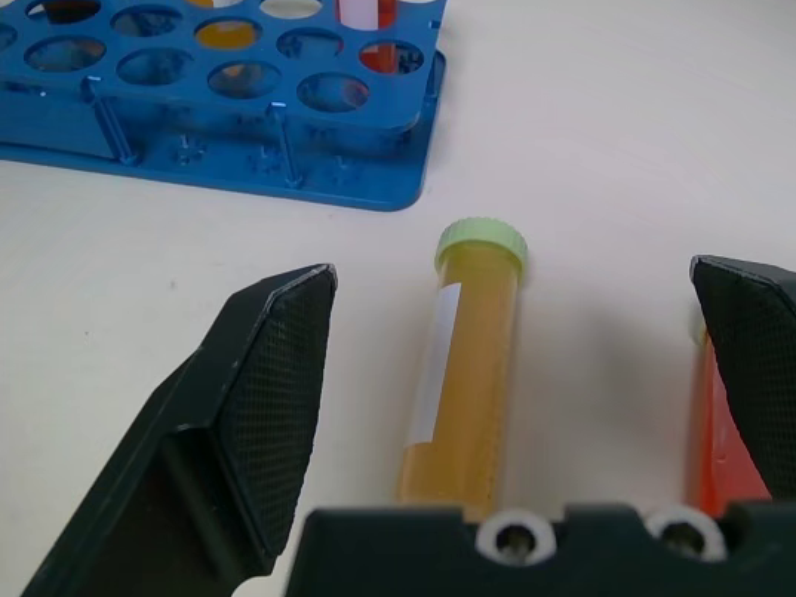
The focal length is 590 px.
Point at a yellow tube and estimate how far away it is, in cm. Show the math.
Position in the image: (461, 366)
Edge pixels: (421, 359), (509, 374)
Span in pixels = √((509 − 421)² + (374 − 359)²) = 89 px
Real span ≈ 2.8 cm
Depth = focal length × real span ÷ span in pixels = 590 × 2.8 ÷ 89 = 18.6 cm
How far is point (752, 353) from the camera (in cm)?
8.3
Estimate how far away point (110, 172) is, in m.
0.24
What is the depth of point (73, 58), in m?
0.23
